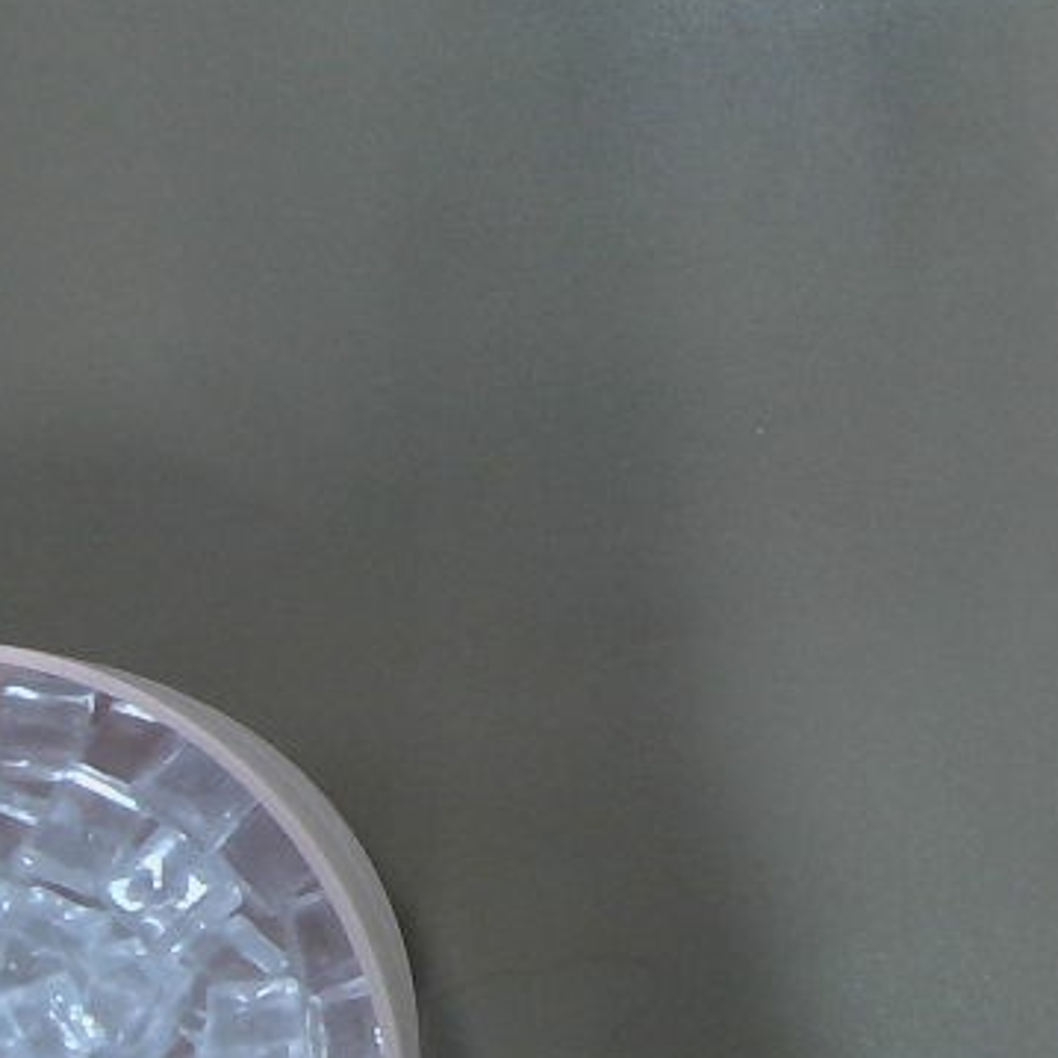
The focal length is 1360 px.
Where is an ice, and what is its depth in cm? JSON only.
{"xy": [254, 1038], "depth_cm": 32.4}
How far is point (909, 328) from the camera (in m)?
0.366
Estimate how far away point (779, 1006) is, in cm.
37.1
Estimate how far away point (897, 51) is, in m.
0.366
